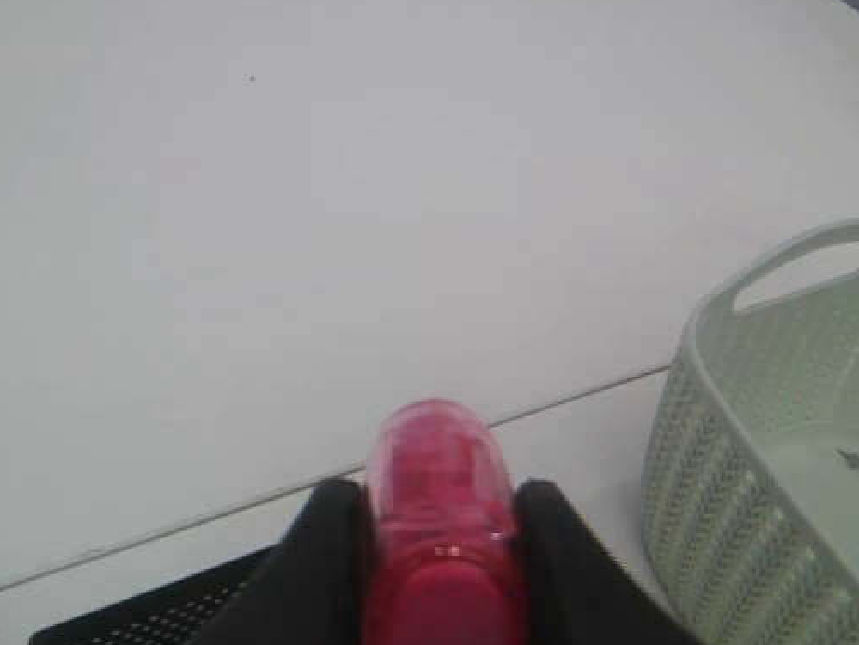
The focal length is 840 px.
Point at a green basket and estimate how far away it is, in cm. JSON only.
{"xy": [808, 477], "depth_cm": 32.7}
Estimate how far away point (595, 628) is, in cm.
8.1
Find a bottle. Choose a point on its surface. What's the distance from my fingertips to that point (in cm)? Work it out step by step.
Where the fingertips would meet: at (439, 543), depth ≈ 12.0 cm
Bottle: at (445, 606), depth ≈ 9.4 cm
Ahead = object depth − fingertip depth = 9.4 − 12.0 = -2.6 cm
Right of the fingertips ≈ 0.0 cm
Down from the fingertips ≈ 0.0 cm
Total distance = √(ahead² + right² + down²) = √((-2.6)² + 0.0² + 0.0²) = 2.6 cm
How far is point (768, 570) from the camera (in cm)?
21.7
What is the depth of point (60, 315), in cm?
33.4
